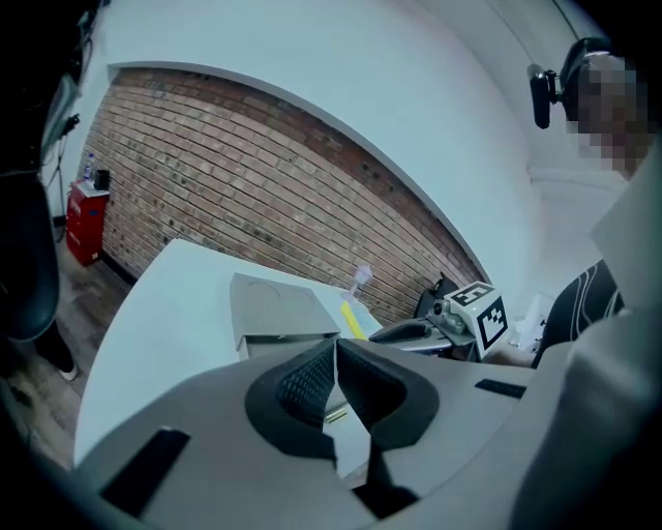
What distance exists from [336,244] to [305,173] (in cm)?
40.6

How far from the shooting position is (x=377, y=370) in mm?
69

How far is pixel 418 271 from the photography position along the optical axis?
1.034 m

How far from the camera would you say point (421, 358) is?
70 millimetres

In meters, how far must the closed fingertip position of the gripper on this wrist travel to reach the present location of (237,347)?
0.217

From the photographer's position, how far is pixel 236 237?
0.737 m

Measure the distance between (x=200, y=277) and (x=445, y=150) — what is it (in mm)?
1224

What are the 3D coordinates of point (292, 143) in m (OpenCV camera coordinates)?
(-0.191, -0.590, 0.640)

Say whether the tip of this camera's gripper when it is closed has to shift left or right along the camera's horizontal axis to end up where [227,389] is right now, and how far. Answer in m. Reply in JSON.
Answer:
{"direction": "left", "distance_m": 0.047}

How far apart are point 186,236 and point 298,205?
65.3 cm

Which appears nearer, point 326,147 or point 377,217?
point 326,147

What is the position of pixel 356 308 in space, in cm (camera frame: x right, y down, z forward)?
(10.8, 19.5, 65.2)

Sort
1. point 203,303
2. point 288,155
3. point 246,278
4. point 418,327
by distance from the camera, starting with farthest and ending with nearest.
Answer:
point 288,155, point 246,278, point 203,303, point 418,327

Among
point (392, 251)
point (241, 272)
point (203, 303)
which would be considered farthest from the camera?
point (392, 251)

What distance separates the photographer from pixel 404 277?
1.025 m

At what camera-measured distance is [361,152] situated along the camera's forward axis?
28.08 inches

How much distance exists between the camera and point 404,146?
2.021 ft

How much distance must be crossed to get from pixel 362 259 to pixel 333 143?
0.653 m

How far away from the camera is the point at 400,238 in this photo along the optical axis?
92.0 cm

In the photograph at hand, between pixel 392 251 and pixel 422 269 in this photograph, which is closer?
pixel 392 251

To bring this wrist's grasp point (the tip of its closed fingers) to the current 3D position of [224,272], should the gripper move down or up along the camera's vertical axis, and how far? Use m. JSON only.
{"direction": "up", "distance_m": 0.028}

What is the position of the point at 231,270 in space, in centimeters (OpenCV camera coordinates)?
(-29.6, 2.0, 41.5)

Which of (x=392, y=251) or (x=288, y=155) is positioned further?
(x=392, y=251)

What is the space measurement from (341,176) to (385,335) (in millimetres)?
772

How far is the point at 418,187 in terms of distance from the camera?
71.3 centimetres

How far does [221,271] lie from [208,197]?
0.546m

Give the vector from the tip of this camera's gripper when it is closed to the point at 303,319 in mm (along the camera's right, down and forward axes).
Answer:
(-70, 72, 227)
